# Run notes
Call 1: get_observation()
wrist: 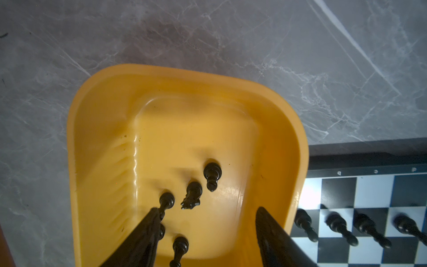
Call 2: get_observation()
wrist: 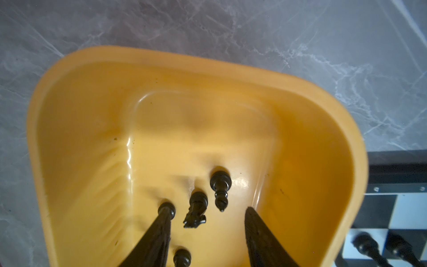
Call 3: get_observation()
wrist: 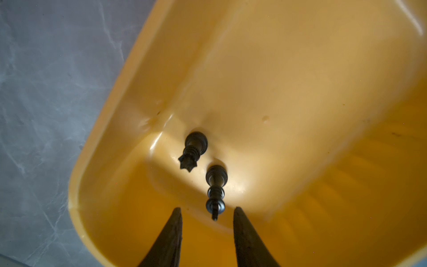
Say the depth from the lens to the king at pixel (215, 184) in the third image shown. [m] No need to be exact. 0.12m
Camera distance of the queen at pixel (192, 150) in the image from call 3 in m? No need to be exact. 0.11m
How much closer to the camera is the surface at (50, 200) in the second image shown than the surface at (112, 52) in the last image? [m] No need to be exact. 0.04m
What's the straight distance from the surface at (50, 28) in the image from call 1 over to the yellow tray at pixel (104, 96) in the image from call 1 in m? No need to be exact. 0.13m
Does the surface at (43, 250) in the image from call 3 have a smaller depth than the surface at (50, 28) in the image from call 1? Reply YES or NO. NO
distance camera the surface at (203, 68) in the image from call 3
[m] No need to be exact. 0.12m
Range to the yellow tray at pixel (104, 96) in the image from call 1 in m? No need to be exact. 0.11m
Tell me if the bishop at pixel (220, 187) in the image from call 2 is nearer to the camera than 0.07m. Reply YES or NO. NO
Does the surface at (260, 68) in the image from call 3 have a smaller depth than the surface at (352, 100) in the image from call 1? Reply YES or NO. YES
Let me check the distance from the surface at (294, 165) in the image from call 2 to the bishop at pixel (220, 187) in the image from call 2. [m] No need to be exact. 0.06m
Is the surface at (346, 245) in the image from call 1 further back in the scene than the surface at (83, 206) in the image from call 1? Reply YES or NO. YES
